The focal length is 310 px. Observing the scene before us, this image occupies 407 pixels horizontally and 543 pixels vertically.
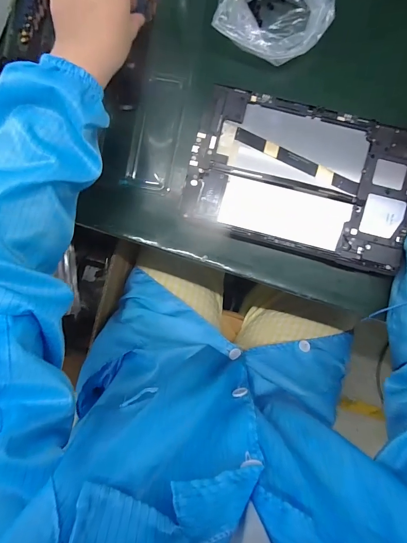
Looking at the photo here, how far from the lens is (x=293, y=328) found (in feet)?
1.81

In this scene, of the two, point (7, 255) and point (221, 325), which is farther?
point (221, 325)

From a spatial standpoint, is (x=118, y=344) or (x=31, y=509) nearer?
(x=31, y=509)

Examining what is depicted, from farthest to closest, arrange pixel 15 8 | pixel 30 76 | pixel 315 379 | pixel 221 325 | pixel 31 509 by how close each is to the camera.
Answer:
1. pixel 221 325
2. pixel 315 379
3. pixel 15 8
4. pixel 30 76
5. pixel 31 509

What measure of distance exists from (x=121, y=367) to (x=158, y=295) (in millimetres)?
136

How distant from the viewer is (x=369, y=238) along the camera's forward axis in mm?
316

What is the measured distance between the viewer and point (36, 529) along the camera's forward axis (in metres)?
0.17

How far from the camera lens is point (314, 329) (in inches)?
21.27

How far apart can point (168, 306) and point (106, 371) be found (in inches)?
5.47

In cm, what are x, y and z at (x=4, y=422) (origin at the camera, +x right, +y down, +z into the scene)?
(-12.1, 9.2, 20.3)

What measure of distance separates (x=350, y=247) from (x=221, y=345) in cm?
26.0

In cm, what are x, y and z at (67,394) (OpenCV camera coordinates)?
(-10.0, 9.0, 24.1)

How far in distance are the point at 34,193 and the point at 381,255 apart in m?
0.34

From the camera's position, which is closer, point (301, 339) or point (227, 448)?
point (227, 448)

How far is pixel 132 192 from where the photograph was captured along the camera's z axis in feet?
1.21

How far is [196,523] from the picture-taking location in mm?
207

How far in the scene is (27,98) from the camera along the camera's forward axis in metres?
0.25

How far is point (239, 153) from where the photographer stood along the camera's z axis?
325 mm

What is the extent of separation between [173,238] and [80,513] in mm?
252

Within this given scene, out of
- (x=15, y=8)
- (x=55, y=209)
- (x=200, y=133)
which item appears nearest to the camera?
(x=55, y=209)

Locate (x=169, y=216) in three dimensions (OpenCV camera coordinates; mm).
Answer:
(-39, -65, 361)

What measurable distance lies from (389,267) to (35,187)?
0.35 metres

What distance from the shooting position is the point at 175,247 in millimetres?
362
